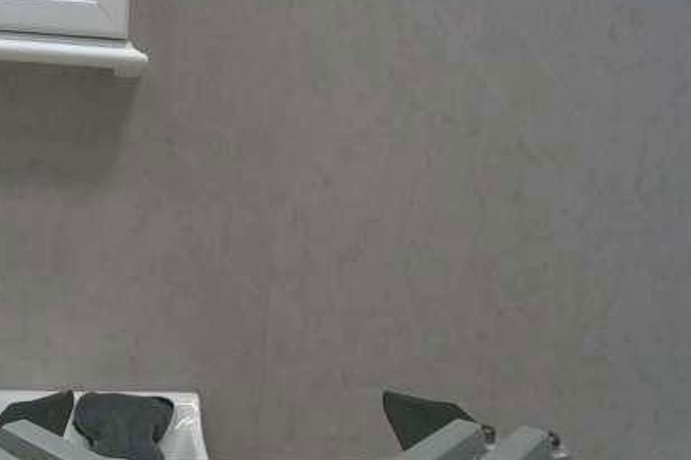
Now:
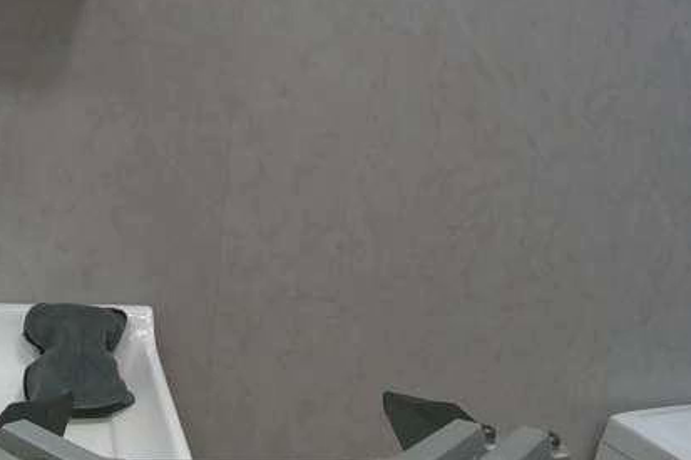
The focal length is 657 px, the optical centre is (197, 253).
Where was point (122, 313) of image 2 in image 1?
[169, 402]
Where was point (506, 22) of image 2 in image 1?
[549, 106]
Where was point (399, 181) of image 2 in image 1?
[444, 265]
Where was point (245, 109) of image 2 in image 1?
[288, 199]
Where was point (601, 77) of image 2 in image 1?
[651, 157]
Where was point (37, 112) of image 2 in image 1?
[87, 208]
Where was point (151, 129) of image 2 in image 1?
[197, 221]
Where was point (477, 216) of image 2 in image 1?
[526, 298]
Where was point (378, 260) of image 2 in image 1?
[425, 343]
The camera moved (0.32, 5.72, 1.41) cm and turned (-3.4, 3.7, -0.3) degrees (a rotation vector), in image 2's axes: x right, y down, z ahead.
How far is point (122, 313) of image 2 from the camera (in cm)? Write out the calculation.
Match in image 1: (169, 402)
Lens distortion: small
Without the rotation = (169, 402) rotated by (3.4, -3.7, 0.3) degrees = (126, 362)
Shift in y = 362 − 313 = 49 px
Pixels from centre = 362 − 253 = 109 px
Depth = (focal length × move down − pixels from centre × move ahead) / shift = (657 × 5.72 − 109 × 1.41) / 49 = (3758.04 − 153.69) / 49 = 3604.35 / 49 = 73.6 cm
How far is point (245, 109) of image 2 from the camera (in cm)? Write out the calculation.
Match in image 1: (288, 199)
Lens distortion: small
Without the rotation = (288, 199) rotated by (3.4, -3.7, 0.3) degrees = (246, 160)
Shift in y = 160 − 109 = 51 px
Pixels from centre = 160 − 253 = -93 px
Depth = (focal length × move down − pixels from centre × move ahead) / shift = (657 × 5.72 − (-93) × 1.41) / 51 = (3758.04 − (-131.13)) / 51 = 3889.17 / 51 = 76.3 cm
